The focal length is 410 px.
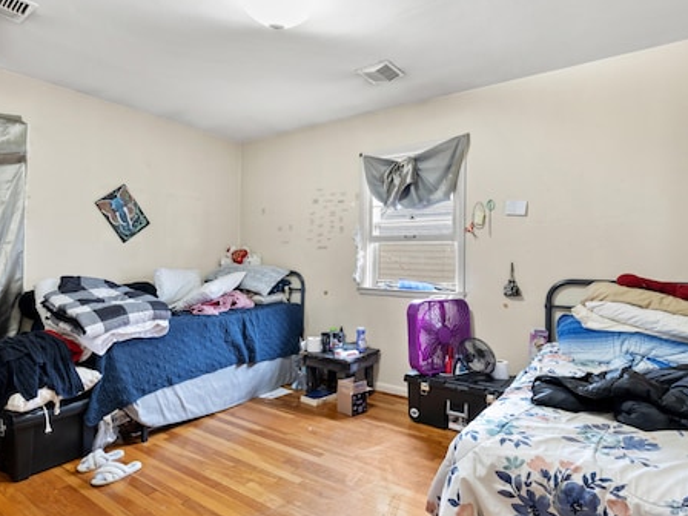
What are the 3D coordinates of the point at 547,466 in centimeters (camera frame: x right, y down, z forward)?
(53, 54, 110)

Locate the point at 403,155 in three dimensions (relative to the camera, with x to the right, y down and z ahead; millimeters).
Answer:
(482, -849, 3473)

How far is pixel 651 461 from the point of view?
1.09 metres

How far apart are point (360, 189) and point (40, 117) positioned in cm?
247

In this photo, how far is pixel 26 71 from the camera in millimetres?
2713

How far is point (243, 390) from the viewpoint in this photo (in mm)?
3234

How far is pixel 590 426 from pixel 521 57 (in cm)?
224

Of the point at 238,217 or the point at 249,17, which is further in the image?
the point at 238,217

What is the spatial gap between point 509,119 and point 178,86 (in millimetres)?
2395

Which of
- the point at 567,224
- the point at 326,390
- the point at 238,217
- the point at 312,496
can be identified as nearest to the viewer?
the point at 312,496

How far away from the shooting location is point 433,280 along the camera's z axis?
11.0 feet

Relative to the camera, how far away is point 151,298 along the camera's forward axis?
9.03ft

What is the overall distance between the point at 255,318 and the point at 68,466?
5.04ft

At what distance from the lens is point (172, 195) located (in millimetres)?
3774

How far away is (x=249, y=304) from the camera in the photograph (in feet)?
11.7

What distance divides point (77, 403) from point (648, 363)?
296 cm

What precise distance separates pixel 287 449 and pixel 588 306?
6.23 ft

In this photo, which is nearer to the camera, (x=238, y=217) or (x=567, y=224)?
(x=567, y=224)

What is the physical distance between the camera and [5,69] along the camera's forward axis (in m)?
2.68

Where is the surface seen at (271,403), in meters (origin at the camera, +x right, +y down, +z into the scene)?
(-0.58, 1.14, 3.23)

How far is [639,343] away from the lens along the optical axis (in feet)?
6.94

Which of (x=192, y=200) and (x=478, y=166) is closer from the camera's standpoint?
(x=478, y=166)

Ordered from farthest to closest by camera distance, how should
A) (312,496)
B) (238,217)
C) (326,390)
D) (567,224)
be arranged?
(238,217) > (326,390) > (567,224) > (312,496)
